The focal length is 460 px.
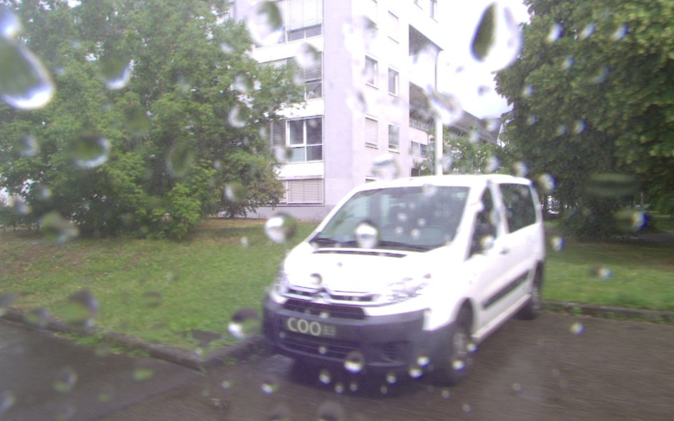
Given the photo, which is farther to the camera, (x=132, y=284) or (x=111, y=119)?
(x=111, y=119)

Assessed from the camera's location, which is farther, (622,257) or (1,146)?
(622,257)

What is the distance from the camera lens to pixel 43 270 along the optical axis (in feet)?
28.0

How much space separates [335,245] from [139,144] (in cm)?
829

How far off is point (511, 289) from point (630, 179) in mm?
11104

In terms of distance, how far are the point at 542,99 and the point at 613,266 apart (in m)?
5.68

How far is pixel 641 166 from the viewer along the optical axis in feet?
36.6

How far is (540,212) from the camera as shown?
22.5ft

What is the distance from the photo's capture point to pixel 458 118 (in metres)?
73.3

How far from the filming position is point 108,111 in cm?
1010

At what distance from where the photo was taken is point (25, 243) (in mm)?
9803

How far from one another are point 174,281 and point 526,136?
17.6 meters

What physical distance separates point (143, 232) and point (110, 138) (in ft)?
10.5

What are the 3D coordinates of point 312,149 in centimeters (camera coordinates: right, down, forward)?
(-138, -327, 2571)

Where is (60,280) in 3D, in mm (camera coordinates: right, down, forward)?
(-4964, 1202, 8087)

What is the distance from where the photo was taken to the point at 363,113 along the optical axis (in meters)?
23.5

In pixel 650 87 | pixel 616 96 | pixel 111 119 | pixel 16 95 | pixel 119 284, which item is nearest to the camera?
pixel 119 284

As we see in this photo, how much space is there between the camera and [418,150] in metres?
55.2

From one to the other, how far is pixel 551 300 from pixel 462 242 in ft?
12.4

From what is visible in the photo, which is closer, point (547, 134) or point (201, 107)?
point (201, 107)

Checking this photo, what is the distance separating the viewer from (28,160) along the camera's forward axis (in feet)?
31.9

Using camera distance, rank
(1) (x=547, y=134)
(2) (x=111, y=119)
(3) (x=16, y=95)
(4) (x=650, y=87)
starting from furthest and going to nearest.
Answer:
(1) (x=547, y=134)
(4) (x=650, y=87)
(3) (x=16, y=95)
(2) (x=111, y=119)

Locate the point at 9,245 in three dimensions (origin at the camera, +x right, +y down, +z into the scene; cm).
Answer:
(-705, 73, 961)
